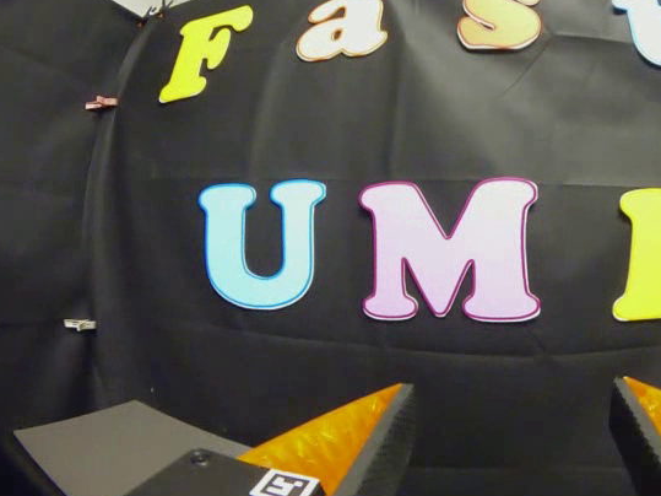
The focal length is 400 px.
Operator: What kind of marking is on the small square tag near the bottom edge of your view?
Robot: It has a blocky black-and-white pattern, like a printed fiducial marker.
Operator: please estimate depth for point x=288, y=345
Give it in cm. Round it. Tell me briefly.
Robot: Looks like 89 centimetres.
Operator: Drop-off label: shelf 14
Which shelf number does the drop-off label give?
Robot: The label gives shelf 14.
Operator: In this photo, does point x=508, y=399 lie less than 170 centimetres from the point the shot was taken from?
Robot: yes
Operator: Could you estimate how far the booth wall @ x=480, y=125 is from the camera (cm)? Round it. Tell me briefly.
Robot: 75 centimetres or so.
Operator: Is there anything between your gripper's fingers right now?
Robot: No, the gripper is empty.
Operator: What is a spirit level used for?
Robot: A spirit level is used to check whether a surface is perfectly horizontal or vertical.
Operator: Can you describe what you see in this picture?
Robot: Colourful cut-out letters are fixed to a wrinkled black cloth with small clips along its left side, and the orange and black fingers of a gripper show at the bottom.
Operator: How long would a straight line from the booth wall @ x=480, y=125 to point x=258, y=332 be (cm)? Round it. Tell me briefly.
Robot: I get 72 centimetres.
